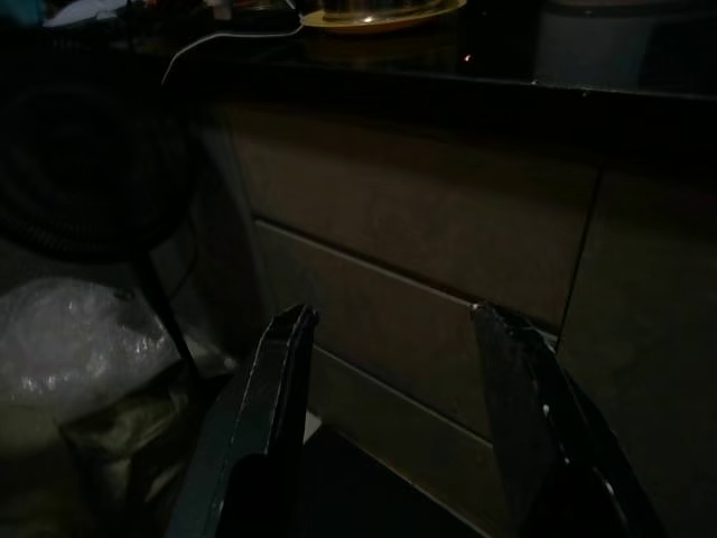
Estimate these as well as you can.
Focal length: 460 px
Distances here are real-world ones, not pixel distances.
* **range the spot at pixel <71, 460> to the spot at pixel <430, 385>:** 537 mm.
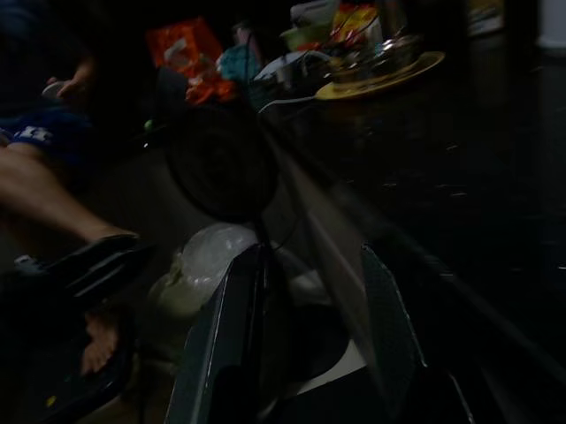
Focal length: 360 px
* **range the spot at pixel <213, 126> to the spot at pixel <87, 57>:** 601 mm.
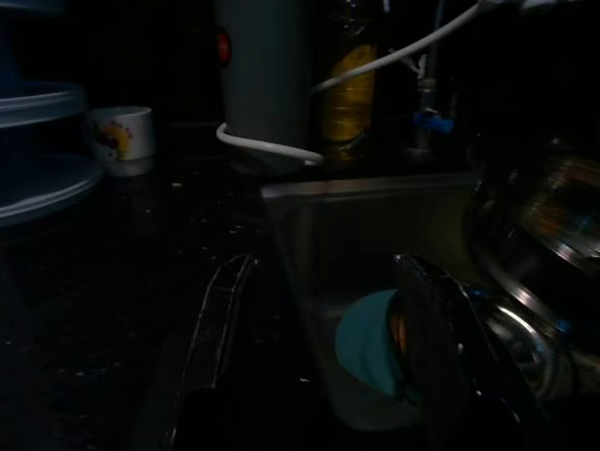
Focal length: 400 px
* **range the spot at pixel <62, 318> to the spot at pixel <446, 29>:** 443 mm.
